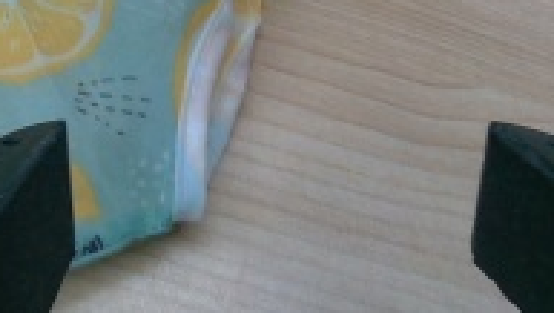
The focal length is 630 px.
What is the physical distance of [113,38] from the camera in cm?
14.2

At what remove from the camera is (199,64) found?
0.15 metres

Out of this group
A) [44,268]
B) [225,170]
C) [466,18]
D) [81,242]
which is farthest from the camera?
[466,18]

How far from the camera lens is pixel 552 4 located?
7.53 inches

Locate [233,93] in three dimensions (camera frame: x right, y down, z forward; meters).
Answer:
(-0.012, -0.017, 0.166)

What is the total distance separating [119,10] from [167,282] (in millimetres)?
65

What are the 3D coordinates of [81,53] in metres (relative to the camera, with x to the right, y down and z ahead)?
(-0.045, -0.024, 0.139)

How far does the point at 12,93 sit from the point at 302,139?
0.238ft

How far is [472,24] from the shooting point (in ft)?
0.61

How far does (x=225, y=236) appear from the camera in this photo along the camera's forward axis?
0.15 m

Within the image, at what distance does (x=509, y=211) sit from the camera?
93 mm

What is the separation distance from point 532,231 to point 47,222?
0.07m

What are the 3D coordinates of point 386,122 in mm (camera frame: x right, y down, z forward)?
(28, -9, 168)

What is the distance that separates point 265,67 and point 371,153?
37 mm

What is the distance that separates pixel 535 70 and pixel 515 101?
0.042 ft

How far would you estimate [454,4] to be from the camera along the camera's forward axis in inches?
7.41

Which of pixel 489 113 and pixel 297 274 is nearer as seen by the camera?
pixel 297 274

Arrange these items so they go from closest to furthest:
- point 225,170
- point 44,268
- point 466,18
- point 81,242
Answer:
1. point 44,268
2. point 81,242
3. point 225,170
4. point 466,18

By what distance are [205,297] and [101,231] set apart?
28 mm

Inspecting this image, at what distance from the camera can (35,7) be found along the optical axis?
0.452 feet

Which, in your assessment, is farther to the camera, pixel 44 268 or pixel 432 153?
pixel 432 153

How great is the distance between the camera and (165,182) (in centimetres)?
14.3

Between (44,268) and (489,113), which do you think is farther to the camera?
(489,113)
